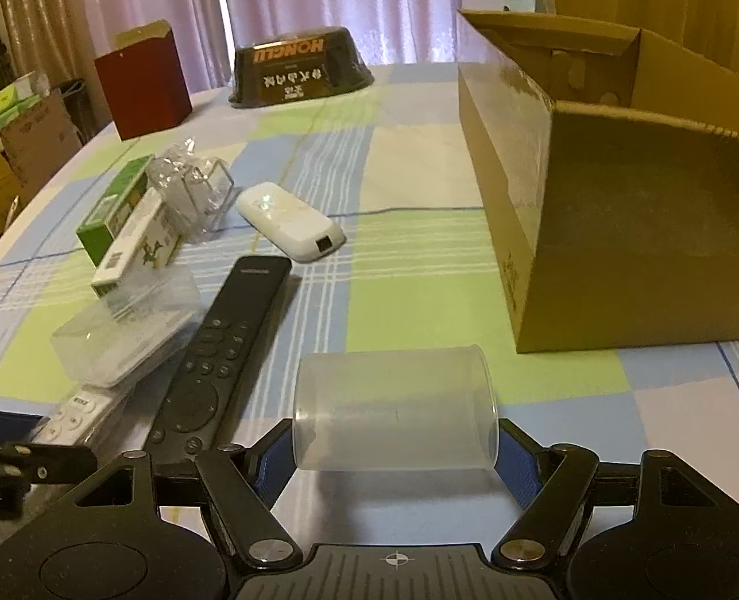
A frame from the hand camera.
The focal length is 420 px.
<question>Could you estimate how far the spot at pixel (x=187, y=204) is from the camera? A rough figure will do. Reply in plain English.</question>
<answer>The range from the camera to the spot at pixel (x=187, y=204) is 0.31 m.</answer>
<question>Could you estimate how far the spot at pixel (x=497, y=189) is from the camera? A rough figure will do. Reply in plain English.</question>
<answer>The range from the camera to the spot at pixel (x=497, y=189) is 0.24 m.</answer>
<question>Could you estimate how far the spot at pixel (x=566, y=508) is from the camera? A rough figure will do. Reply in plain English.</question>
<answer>The range from the camera to the spot at pixel (x=566, y=508) is 0.06 m.</answer>
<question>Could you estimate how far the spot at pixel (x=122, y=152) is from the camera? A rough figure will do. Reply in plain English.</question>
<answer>The range from the camera to the spot at pixel (x=122, y=152) is 0.52 m.</answer>
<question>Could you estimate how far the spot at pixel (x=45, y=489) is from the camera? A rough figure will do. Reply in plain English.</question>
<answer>The range from the camera to the spot at pixel (x=45, y=489) is 0.13 m.</answer>
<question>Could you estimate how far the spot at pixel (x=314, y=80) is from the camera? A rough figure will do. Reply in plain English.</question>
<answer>The range from the camera to the spot at pixel (x=314, y=80) is 0.53 m.</answer>
